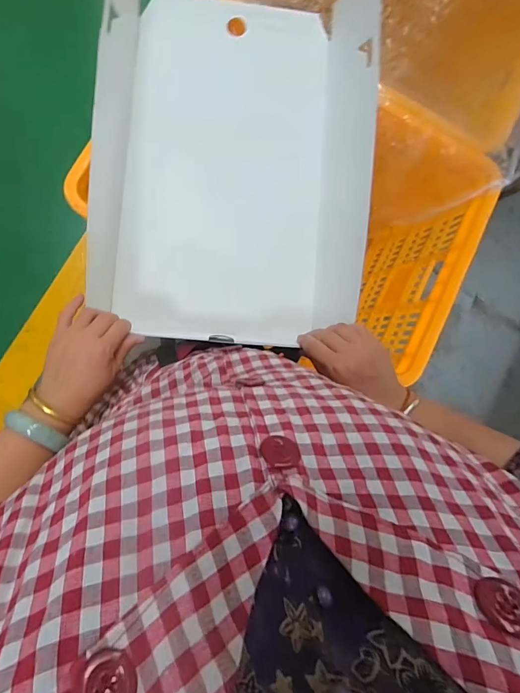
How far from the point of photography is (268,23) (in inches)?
21.80

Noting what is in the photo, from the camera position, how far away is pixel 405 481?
0.255 meters

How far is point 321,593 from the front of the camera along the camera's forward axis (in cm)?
21.0

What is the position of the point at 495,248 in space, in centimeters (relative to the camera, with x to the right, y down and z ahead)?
(85.1, -39.2, 154.7)

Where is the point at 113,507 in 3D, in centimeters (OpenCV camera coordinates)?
(-8.1, 8.2, 21.0)

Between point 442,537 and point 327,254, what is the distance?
1.399ft

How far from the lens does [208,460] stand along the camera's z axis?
23.5cm

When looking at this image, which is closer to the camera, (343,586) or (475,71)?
(343,586)

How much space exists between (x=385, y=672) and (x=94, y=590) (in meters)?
0.128

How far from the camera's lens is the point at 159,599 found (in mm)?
190

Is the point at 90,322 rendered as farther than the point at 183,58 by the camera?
No

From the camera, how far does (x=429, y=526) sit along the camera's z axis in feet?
0.786

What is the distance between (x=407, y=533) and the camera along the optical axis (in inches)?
9.21

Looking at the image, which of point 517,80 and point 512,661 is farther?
point 517,80

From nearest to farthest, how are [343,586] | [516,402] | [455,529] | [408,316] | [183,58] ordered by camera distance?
[343,586] → [455,529] → [183,58] → [408,316] → [516,402]

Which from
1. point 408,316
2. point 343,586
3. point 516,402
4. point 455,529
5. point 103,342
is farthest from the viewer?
point 516,402

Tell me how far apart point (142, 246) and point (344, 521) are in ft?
1.473

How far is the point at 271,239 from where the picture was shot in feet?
1.952

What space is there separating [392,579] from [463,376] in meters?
1.485

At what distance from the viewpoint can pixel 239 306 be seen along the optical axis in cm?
60.0

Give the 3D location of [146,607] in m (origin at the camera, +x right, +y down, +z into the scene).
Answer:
(-0.055, 0.114, 0.188)

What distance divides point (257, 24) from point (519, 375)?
1.414 m

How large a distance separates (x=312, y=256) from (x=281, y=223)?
0.071 meters
